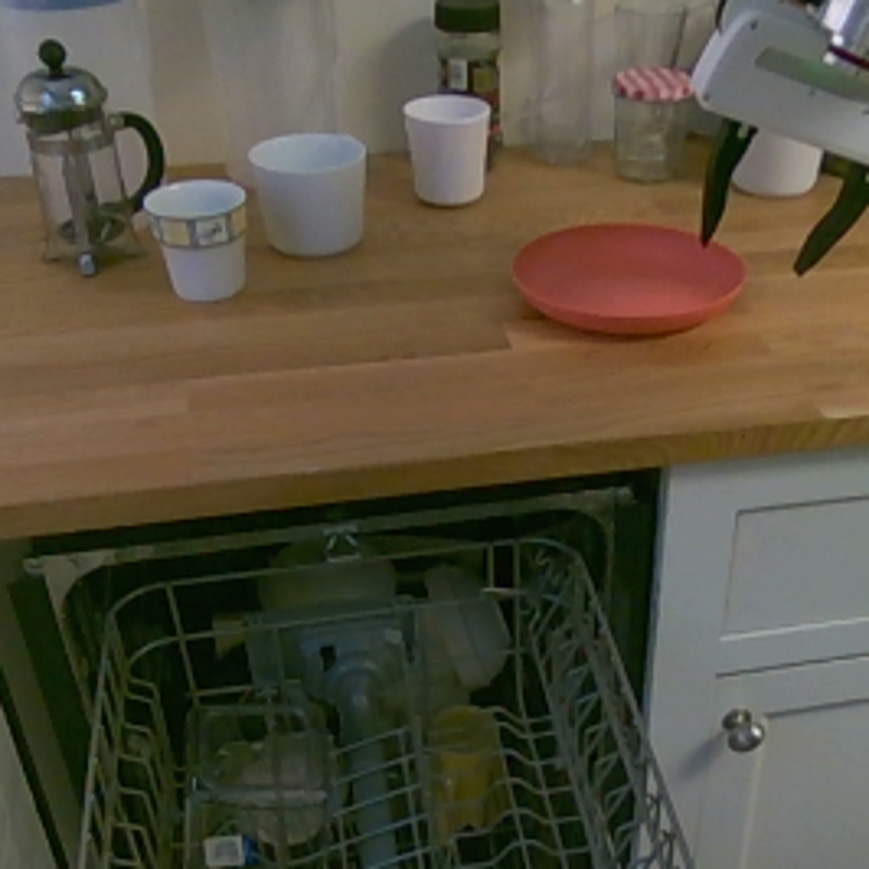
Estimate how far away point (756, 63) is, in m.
0.881
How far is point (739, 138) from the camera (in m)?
0.922
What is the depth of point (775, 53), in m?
0.880
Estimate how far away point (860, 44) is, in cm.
85.5
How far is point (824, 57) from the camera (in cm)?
88.2
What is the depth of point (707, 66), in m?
0.886
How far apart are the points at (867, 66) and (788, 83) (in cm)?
5.4
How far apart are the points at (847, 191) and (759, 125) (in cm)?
8.9
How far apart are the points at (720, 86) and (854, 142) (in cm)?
11.2
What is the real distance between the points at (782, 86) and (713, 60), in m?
0.054
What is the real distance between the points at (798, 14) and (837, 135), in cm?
8.9
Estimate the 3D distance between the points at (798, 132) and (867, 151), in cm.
5.6
